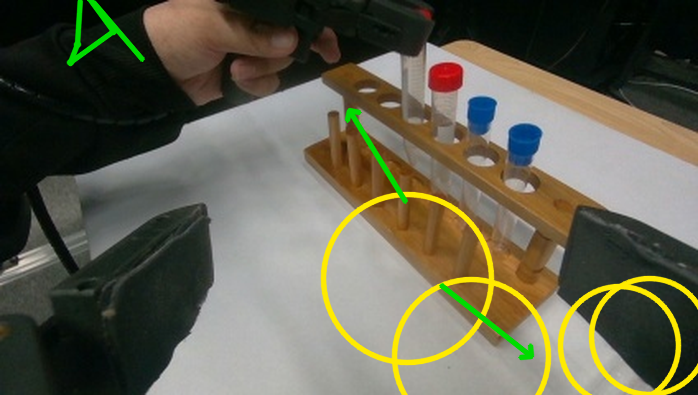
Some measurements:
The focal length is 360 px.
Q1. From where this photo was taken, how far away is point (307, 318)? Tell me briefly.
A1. Looks like 25.1 cm.

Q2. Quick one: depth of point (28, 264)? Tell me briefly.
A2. It's 110.8 cm away.

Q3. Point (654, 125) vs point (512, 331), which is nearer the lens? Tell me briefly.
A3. Should be point (512, 331).

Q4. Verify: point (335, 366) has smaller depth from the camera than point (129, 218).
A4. yes

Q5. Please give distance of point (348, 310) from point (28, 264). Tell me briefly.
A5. Just about 131.9 cm.

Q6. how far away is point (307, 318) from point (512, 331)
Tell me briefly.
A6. The distance is about 13.9 cm.

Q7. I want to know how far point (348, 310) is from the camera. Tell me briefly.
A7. Point (348, 310) sits about 25.4 cm away.

